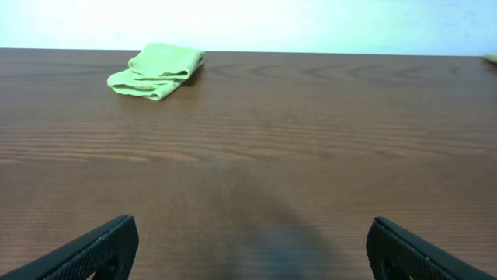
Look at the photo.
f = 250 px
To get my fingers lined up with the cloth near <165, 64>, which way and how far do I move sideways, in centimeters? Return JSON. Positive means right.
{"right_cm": -15.5}

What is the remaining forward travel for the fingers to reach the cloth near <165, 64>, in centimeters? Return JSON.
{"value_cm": 39.6}

